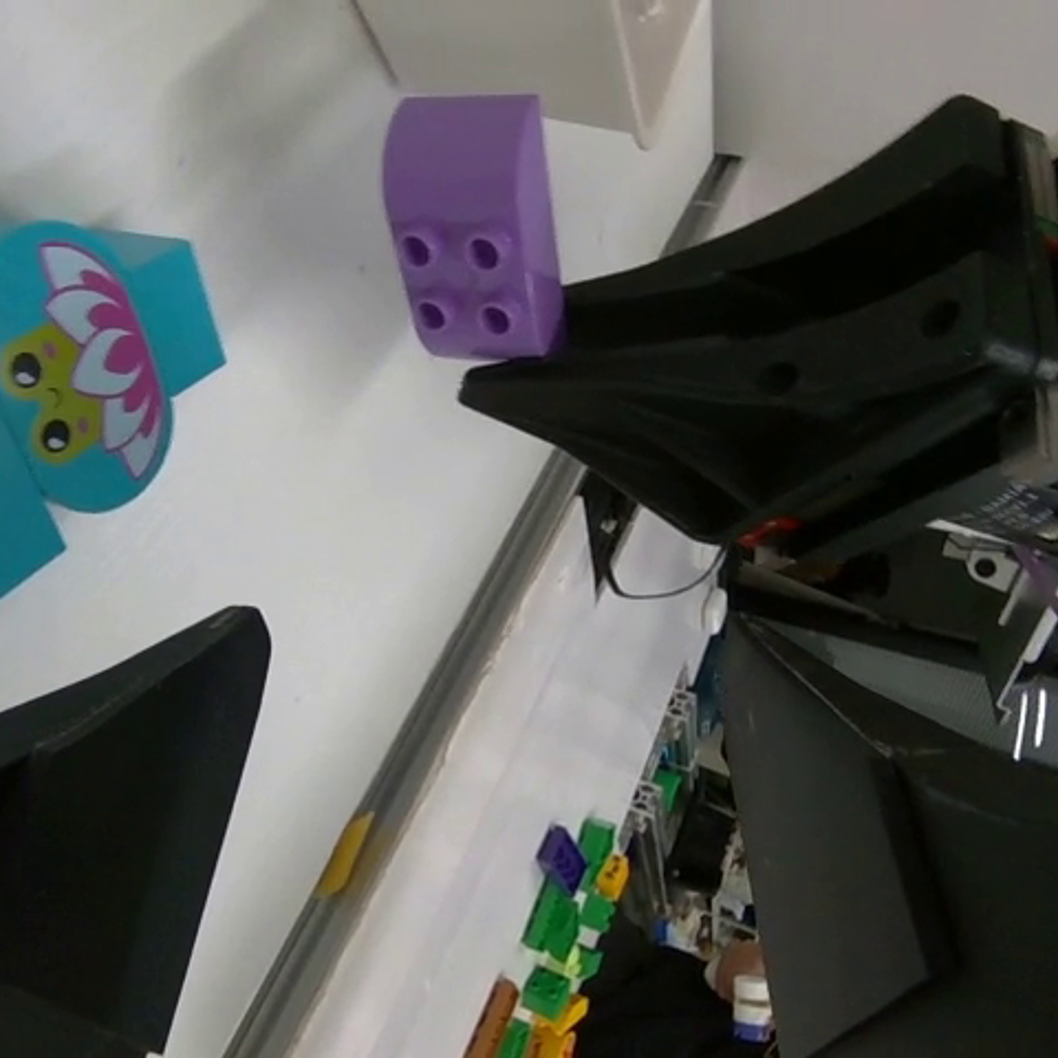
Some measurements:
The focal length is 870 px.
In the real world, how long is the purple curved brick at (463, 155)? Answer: Roughly 5.6 cm.
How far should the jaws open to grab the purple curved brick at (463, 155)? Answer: I'd estimate 3.5 cm.
